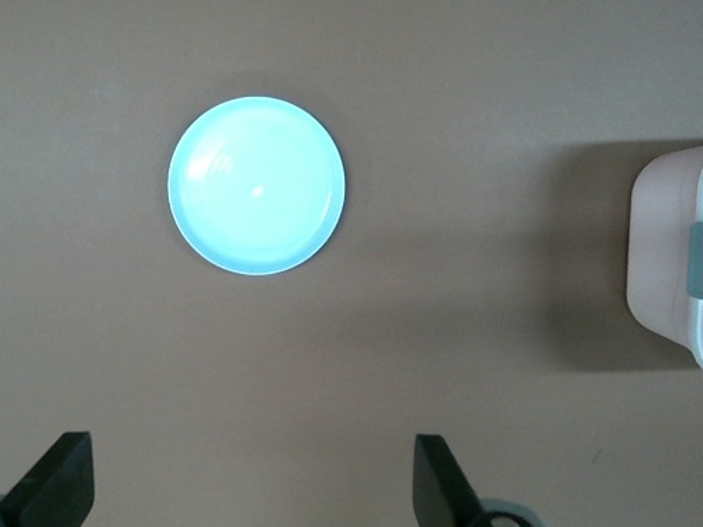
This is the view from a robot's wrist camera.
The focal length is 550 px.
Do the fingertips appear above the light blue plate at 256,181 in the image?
No.
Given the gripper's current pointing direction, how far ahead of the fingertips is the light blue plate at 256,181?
About 0.428 metres, forward only.
